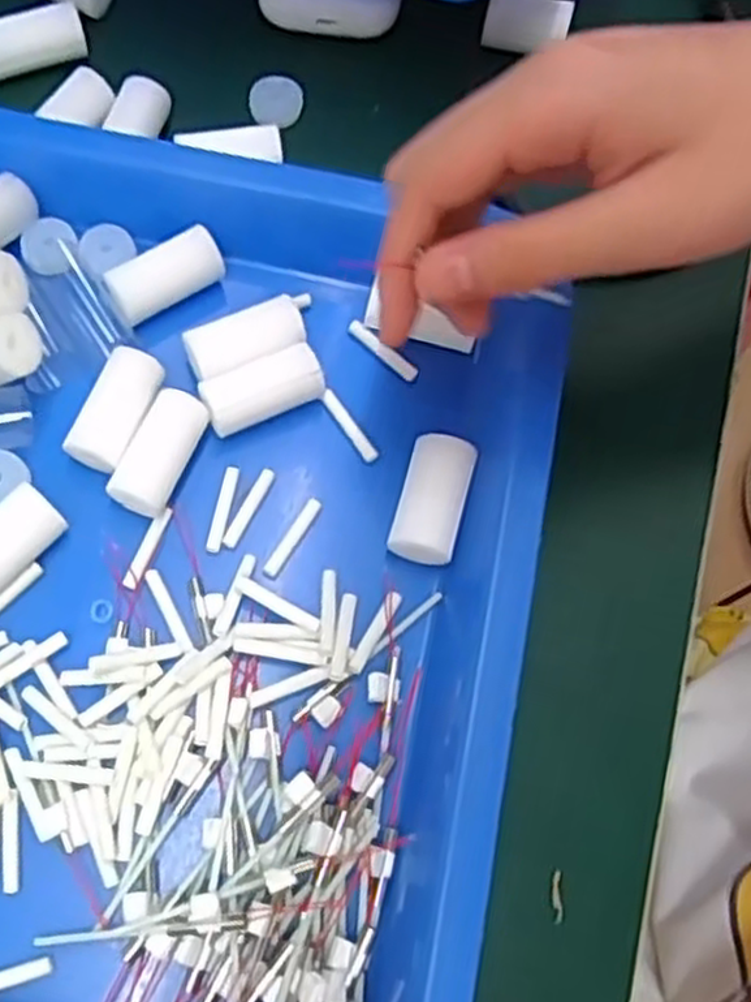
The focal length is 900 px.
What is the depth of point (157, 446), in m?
0.300
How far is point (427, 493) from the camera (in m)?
0.294
